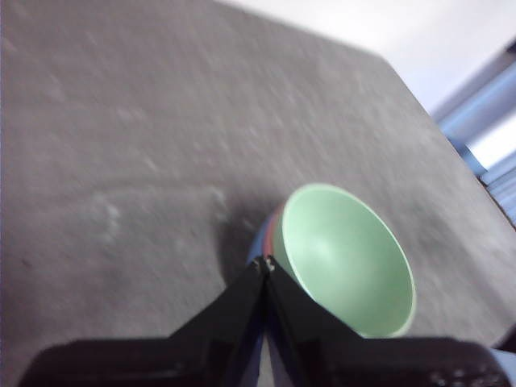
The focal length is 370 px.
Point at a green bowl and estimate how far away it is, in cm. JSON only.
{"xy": [332, 243], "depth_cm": 41.2}
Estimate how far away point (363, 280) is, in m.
0.396
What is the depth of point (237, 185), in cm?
46.4
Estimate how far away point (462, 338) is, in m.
0.531
